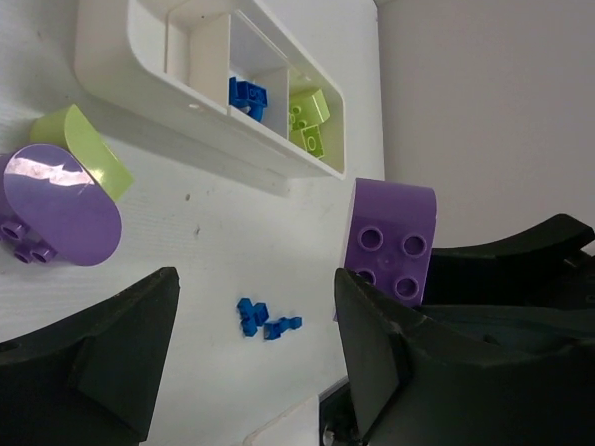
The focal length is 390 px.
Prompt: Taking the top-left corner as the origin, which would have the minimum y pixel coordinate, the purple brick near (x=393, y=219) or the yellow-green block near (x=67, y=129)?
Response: The yellow-green block

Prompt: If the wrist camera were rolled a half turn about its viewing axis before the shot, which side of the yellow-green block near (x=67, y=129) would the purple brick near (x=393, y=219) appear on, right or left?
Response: Left

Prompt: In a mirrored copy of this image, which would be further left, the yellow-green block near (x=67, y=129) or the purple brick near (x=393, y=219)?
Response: The purple brick

